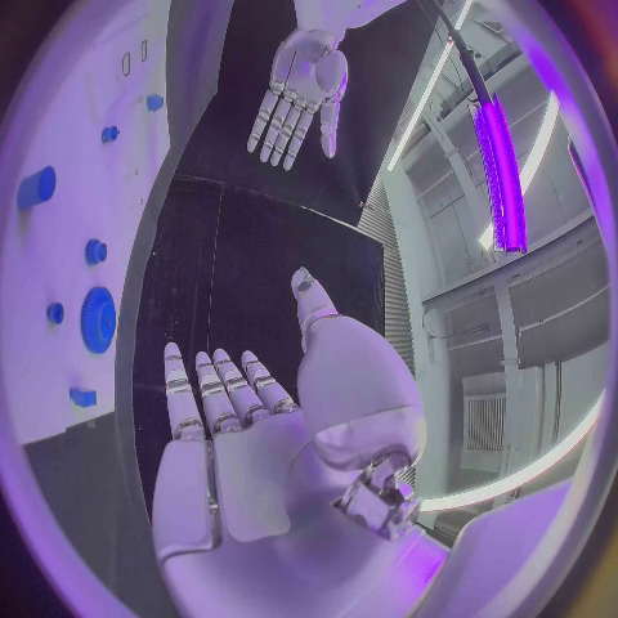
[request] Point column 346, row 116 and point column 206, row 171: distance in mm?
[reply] about 790 millimeters
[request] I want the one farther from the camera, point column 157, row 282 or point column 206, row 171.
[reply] point column 206, row 171
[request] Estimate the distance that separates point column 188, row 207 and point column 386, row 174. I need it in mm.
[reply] about 2014 millimeters
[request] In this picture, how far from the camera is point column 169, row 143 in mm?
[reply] about 228 millimeters
